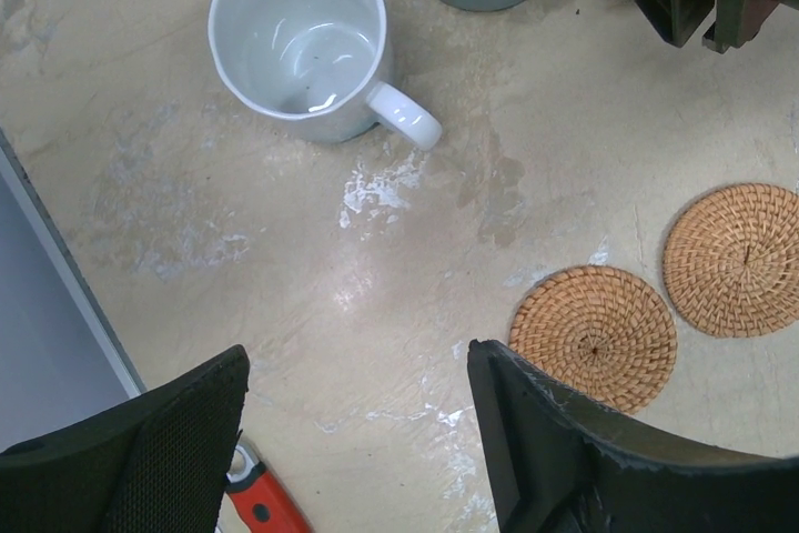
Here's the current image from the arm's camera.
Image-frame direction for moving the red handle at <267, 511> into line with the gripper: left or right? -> Right.
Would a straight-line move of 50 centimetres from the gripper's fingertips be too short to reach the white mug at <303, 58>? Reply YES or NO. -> NO.
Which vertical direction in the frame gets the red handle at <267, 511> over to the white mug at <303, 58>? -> Up.
